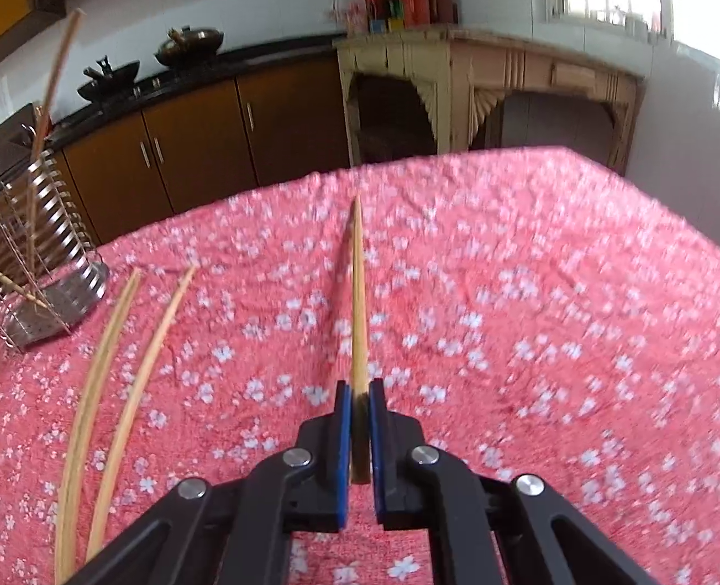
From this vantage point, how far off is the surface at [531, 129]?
1.204 m
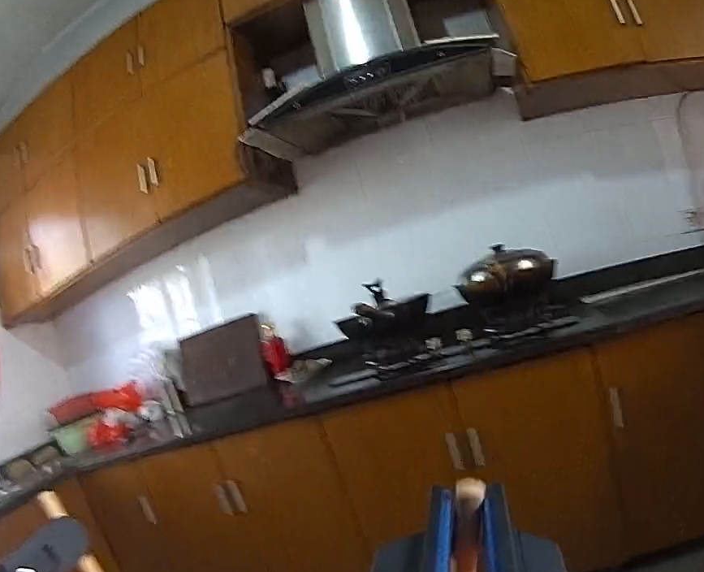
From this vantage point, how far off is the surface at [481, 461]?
1.145 m
